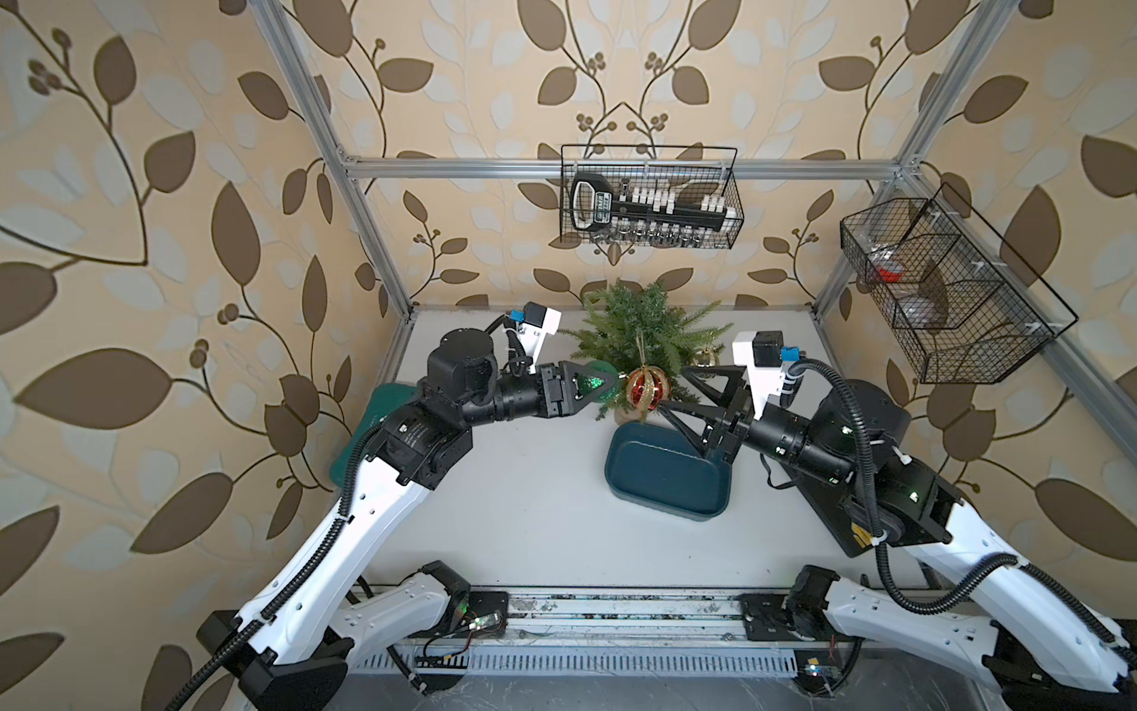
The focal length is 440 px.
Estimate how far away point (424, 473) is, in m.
0.44
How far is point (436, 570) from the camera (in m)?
0.67
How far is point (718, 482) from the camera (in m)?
0.91
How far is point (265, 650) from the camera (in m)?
0.37
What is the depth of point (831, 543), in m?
0.84
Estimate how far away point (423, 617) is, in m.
0.61
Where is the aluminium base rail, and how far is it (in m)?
(581, 616), 0.764 m
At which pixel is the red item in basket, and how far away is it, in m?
(887, 277), 0.837 m
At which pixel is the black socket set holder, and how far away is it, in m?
(651, 214), 0.849 m
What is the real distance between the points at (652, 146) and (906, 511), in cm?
79.3
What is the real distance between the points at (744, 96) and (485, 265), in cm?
70.5
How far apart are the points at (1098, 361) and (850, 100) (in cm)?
58.9
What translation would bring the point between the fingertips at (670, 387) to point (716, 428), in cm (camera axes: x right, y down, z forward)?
3.3, 3.7, -8.2
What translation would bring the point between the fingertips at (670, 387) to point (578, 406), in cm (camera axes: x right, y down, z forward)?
-11.5, 2.1, -2.0
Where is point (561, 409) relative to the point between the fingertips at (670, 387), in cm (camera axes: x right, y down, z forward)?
-13.6, 2.5, -2.1
